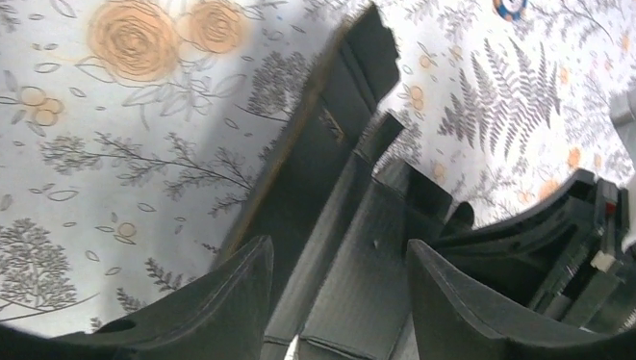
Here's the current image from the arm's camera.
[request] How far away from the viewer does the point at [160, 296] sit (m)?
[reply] 0.222
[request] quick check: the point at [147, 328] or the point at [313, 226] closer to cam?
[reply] point at [147, 328]
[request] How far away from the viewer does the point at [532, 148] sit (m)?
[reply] 0.357
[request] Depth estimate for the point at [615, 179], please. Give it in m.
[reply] 0.431
